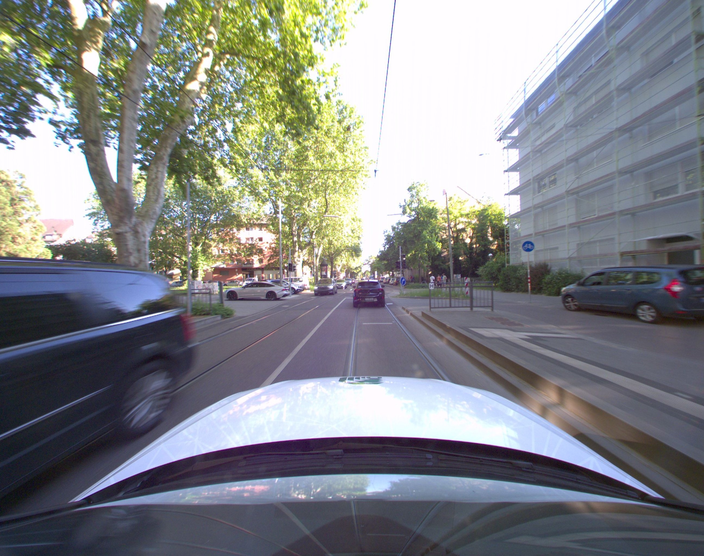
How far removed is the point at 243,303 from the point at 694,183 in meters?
22.3

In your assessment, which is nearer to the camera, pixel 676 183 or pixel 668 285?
pixel 668 285

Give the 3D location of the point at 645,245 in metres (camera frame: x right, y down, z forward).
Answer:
(13.75, -1.46, 12.55)

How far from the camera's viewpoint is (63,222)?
71500 mm

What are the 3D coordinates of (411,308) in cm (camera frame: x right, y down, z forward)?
(235, 137, 1124)

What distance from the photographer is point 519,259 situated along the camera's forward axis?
21.0m

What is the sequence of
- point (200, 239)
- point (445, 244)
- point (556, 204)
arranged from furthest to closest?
point (200, 239)
point (445, 244)
point (556, 204)

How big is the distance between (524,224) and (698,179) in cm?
1182

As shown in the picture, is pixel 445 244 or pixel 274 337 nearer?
pixel 274 337

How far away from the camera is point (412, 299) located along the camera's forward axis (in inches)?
675

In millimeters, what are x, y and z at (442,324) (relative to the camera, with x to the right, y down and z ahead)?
(2229, 1238, 6834)

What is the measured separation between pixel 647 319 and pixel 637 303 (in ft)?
2.14

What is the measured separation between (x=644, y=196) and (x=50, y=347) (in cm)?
1957

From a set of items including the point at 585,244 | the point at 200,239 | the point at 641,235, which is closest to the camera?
the point at 641,235

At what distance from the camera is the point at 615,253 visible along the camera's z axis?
518 inches

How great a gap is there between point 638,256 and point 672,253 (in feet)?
3.56

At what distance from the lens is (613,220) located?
13.7m

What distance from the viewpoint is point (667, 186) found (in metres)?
11.8

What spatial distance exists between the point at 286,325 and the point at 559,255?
62.5 feet

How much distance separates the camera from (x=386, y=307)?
1373cm

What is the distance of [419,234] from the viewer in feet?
117

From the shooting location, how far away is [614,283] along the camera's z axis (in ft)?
28.7

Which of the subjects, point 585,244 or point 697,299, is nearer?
point 697,299
